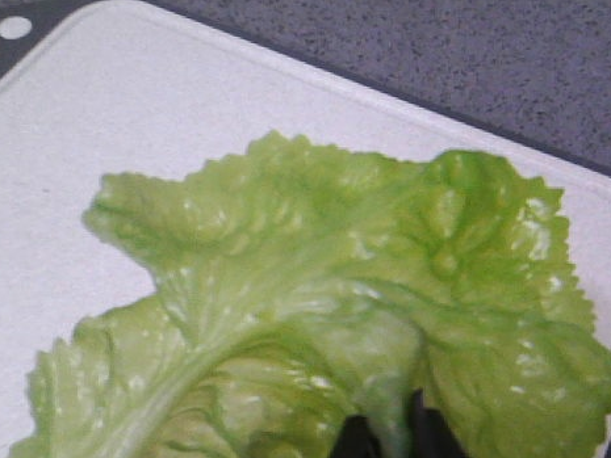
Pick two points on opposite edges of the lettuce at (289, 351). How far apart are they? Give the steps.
Actual size ≈ 12.5 cm
Edges: (29, 393), (588, 304)
Size in the image = sqrt((588 - 29)^2 + (393 - 304)^2) = 566 px
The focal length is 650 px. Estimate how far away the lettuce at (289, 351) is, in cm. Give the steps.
Depth = focal length * actual size / size in the image = 650 * 12.5 / 566 = 14.4 cm
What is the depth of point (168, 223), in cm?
14.3
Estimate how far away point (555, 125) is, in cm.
29.3
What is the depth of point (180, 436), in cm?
13.7
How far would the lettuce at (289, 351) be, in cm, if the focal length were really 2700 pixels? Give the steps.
Depth = focal length * actual size / size in the image = 2700 * 12.5 / 566 = 59.6 cm
